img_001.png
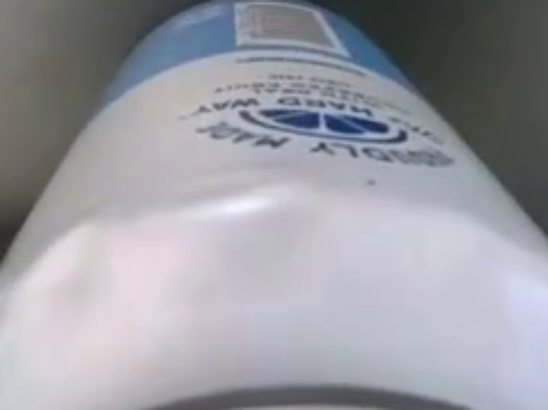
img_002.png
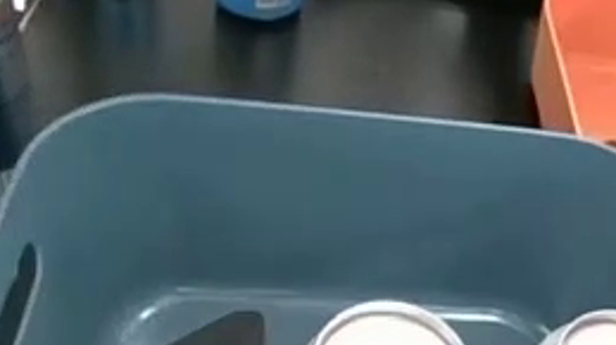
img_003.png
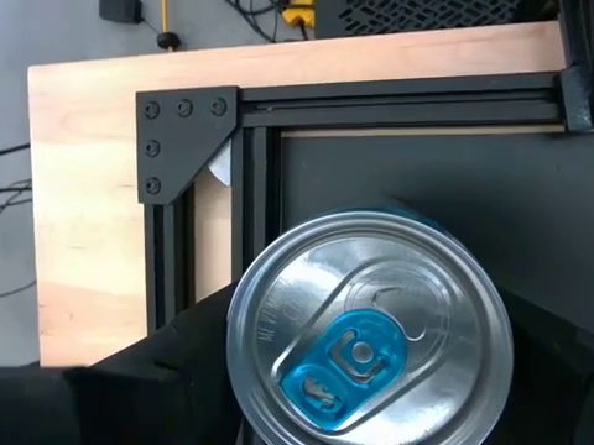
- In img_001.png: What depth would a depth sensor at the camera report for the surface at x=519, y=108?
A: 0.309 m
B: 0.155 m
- B
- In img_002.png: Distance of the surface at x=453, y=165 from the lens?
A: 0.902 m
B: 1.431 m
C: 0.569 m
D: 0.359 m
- D
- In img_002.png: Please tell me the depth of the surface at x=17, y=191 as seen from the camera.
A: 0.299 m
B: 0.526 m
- A
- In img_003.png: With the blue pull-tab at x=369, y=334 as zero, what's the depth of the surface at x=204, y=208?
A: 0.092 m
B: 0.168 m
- B
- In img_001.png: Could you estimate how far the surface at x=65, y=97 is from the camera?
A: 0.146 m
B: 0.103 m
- A
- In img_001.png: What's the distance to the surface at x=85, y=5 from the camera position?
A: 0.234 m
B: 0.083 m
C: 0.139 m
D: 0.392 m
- C
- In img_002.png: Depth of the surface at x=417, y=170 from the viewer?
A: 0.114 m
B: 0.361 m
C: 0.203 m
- B
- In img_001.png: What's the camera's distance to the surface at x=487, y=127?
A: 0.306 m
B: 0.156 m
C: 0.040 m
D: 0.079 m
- B
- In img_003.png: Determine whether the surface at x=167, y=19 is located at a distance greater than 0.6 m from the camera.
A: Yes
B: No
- A
